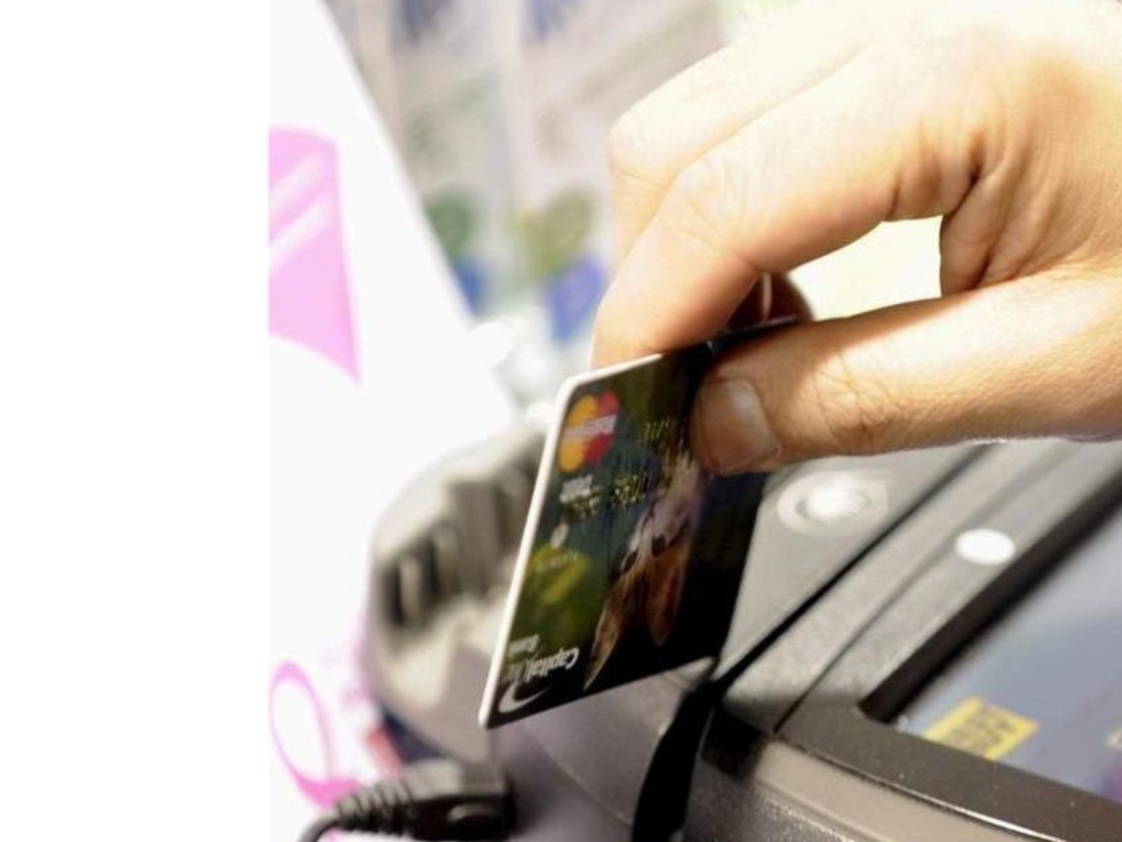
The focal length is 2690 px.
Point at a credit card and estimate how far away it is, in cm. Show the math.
Pixel: (622, 541)
Endpoints: (559, 705), (696, 347)
Span in pixels = sqrt((696 - 559)**2 + (705 - 347)**2) = 383 px
Actual span ~ 5.6 cm
Distance from the camera = focal length * actual span / span in pixels = 2690 * 5.6 / 383 = 39.3 cm
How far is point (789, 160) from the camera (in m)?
0.376
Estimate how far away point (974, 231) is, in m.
0.388
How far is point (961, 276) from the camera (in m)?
0.396
